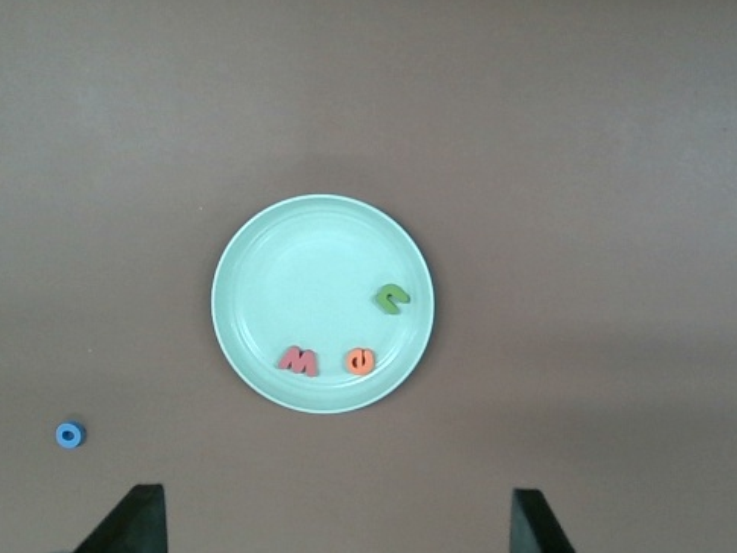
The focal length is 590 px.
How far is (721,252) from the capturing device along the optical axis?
526 mm

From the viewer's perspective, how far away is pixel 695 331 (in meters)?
0.536

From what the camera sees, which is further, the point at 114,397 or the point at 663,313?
the point at 114,397

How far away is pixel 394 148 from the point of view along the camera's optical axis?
52.9 centimetres

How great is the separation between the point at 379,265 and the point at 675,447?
33.3 centimetres

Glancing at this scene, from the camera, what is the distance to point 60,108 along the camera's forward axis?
1.770ft

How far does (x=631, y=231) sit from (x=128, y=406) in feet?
1.648

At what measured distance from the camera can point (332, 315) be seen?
544mm

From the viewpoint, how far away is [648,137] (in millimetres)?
517

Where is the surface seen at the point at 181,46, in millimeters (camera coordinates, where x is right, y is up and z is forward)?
(-166, 204, 527)

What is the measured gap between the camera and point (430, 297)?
20.40 inches

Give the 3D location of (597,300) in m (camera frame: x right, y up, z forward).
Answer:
(0.212, -0.022, 0.536)

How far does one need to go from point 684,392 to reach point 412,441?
0.857ft

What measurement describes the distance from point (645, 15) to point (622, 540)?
48.9 centimetres

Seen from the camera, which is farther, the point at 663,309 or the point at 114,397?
the point at 114,397

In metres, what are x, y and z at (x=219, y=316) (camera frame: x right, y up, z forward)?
(-0.133, -0.036, 0.529)

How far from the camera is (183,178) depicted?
21.31 inches

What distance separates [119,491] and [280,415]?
18.3 centimetres

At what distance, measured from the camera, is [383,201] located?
0.535 meters

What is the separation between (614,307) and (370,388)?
0.780ft
